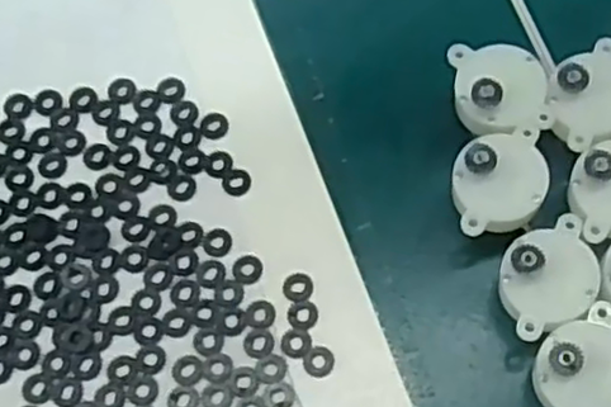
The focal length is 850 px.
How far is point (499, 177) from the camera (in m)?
0.28
